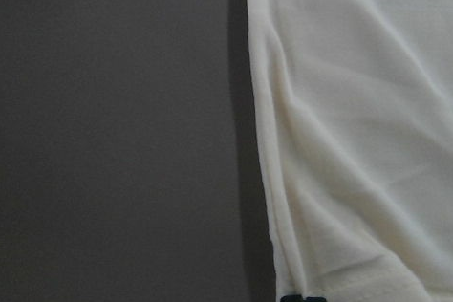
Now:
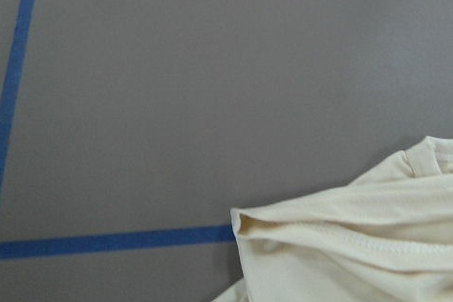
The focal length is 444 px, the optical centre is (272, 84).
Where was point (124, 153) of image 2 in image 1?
out of view
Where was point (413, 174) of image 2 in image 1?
out of view
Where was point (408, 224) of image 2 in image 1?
out of view
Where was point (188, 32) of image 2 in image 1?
out of view
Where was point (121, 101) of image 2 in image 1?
out of view
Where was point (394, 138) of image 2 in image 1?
out of view
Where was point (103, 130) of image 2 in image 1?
out of view
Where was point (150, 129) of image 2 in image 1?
out of view
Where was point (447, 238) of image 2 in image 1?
out of view
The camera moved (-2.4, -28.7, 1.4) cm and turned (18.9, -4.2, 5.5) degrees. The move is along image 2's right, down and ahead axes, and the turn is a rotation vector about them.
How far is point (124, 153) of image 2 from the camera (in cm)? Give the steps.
Match in image 1: out of view, so can't triangulate
Depth: about 28.4 cm
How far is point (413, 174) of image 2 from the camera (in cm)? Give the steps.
Match in image 1: out of view, so can't triangulate
Depth: about 28.7 cm
